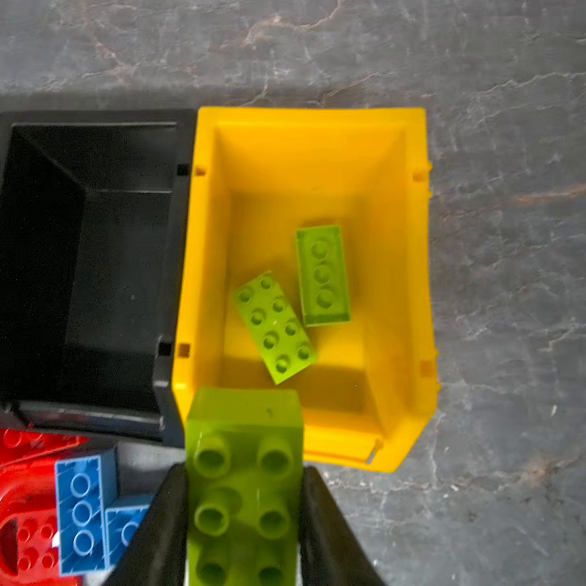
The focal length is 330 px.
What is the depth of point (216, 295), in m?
0.195
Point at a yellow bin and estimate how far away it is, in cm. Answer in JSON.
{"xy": [288, 169], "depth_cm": 21.0}
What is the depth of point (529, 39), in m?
0.248
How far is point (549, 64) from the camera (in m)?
0.244
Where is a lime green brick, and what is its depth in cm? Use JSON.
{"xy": [321, 259], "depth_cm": 22.2}
